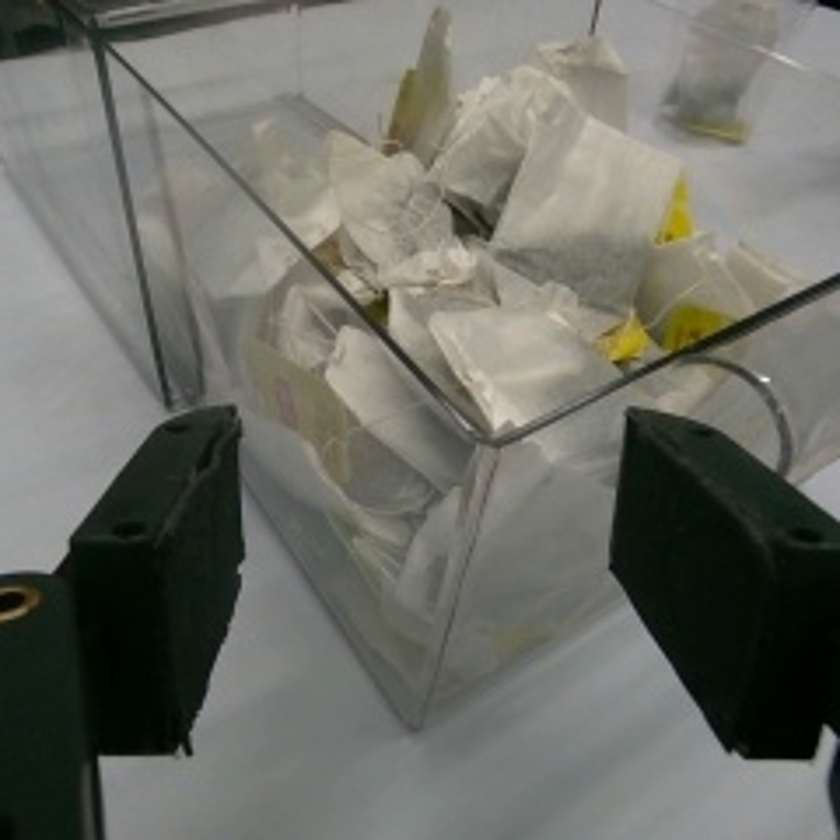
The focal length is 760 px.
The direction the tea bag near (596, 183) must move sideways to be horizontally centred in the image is left.
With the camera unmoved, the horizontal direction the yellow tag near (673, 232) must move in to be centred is left.
